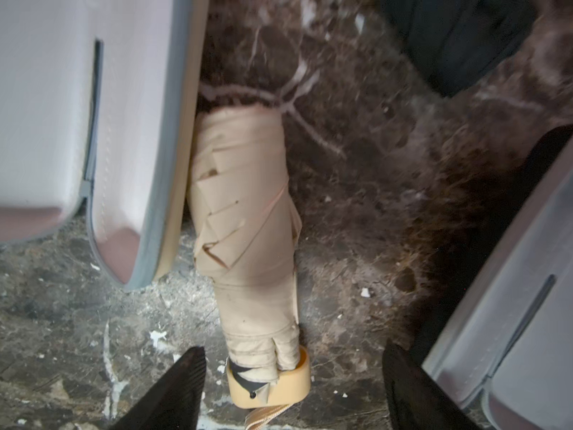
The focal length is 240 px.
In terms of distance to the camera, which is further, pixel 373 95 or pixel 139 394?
pixel 139 394

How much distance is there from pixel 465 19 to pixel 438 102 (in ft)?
0.155

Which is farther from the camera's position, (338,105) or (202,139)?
(338,105)

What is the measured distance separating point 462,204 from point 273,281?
13.8 centimetres

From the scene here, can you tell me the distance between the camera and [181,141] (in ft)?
0.312

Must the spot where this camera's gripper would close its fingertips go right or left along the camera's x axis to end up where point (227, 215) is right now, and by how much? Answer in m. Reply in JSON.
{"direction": "left", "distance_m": 0.034}

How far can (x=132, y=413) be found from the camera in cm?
6.9

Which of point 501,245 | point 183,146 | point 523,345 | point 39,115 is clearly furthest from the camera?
point 523,345

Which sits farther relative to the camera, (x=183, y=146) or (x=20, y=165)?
(x=20, y=165)

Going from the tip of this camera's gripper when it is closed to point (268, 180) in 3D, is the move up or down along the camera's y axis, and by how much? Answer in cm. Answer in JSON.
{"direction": "up", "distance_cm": 6.9}

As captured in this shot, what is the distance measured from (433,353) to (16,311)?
25.6cm

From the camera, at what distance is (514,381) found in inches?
6.75

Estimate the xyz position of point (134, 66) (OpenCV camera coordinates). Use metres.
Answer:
(-0.086, -0.079, 0.140)

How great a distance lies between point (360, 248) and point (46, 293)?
20.6 centimetres

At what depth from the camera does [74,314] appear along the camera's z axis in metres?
0.159

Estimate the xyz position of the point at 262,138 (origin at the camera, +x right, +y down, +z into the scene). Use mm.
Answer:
(-11, -33, 114)

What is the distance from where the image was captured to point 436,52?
12.2 centimetres

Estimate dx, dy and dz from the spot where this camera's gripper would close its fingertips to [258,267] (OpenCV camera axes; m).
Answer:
(-0.021, -0.029, 0.027)

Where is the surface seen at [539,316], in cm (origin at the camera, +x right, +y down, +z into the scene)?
(17.8, 6.6, 16.4)

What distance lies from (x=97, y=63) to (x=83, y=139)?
0.040m

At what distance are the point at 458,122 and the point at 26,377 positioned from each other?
1.076 feet

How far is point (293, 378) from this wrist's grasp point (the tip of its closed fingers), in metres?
0.064

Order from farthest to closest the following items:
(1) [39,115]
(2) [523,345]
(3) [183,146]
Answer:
(2) [523,345], (1) [39,115], (3) [183,146]

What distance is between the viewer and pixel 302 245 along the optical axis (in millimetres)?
161

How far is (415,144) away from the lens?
15.5 centimetres

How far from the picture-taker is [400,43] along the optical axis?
14.6cm

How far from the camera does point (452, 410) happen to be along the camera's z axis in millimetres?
60
